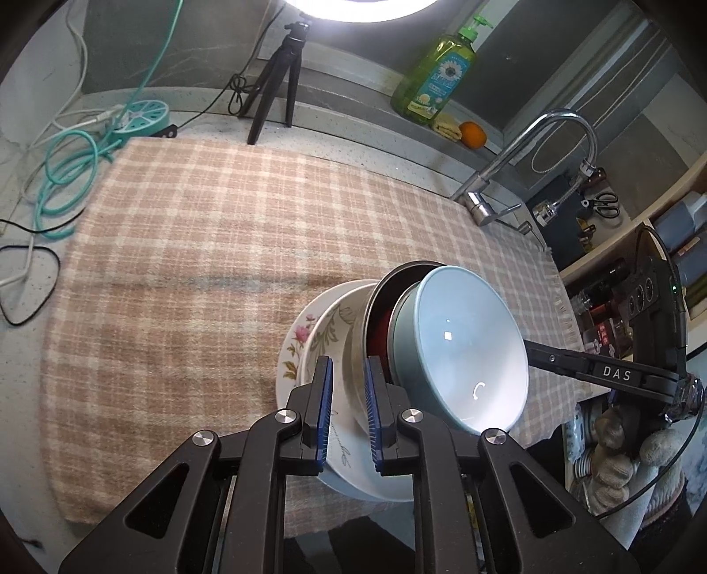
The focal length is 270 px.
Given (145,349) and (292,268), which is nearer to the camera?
(145,349)

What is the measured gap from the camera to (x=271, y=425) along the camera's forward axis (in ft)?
0.241

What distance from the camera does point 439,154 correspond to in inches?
20.99

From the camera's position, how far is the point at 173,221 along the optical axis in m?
0.225

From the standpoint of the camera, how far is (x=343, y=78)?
0.448 m

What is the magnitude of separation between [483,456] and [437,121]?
1.978 ft

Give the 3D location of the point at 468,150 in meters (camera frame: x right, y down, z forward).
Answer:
(0.284, -0.340, 0.537)

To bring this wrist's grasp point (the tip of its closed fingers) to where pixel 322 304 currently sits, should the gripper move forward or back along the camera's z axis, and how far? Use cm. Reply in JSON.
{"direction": "forward", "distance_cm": 9.6}

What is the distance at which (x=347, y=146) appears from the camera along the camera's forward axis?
468mm

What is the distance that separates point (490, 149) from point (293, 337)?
779mm

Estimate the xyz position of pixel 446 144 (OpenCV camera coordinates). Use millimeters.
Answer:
(218, -334, 515)

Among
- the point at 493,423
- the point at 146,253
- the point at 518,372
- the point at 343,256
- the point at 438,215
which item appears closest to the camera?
the point at 493,423

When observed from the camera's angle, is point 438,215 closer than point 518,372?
No

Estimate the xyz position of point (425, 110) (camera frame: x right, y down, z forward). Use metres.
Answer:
(0.153, -0.361, 0.434)

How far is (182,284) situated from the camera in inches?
8.17

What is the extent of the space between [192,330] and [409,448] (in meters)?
0.192

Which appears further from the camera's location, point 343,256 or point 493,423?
point 343,256

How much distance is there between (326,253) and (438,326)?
17.3cm

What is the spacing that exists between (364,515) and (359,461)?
0.081 m

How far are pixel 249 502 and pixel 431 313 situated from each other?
118 millimetres

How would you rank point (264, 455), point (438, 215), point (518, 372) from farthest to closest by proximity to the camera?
point (438, 215) > point (518, 372) > point (264, 455)

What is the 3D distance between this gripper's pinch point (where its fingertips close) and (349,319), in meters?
0.091

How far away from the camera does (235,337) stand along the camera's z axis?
0.693ft

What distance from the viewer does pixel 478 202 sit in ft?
1.459

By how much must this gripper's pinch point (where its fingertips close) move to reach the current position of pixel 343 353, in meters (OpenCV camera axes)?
(-0.004, 0.012, 0.077)

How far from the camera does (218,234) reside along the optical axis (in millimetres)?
241

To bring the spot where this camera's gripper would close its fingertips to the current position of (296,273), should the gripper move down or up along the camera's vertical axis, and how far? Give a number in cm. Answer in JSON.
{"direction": "up", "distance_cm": 5.4}
